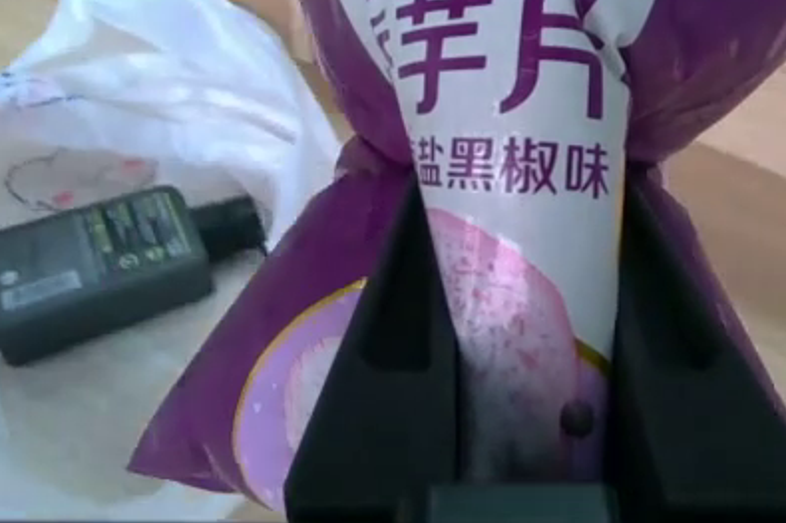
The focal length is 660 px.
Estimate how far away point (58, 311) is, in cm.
30.0
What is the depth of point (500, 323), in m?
0.080
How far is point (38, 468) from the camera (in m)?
0.279
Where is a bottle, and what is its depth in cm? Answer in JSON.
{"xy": [94, 265], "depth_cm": 31.4}
